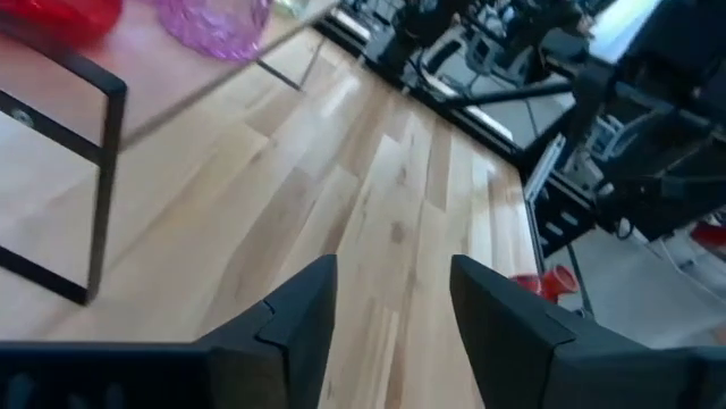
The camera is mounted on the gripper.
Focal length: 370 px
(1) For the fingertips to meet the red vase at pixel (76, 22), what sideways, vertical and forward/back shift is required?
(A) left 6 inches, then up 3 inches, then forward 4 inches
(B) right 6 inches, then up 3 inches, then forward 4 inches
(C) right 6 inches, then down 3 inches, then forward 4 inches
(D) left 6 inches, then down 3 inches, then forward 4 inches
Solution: A
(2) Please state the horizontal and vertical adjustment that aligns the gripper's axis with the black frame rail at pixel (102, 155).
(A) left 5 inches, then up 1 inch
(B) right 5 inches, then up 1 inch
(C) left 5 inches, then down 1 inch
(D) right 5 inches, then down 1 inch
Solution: A
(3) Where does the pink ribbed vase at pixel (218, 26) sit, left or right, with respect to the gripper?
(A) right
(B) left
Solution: B
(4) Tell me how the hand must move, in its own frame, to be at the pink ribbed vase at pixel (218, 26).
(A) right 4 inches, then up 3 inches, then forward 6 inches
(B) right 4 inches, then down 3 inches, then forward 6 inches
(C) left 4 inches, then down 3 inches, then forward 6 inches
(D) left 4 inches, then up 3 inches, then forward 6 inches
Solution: D
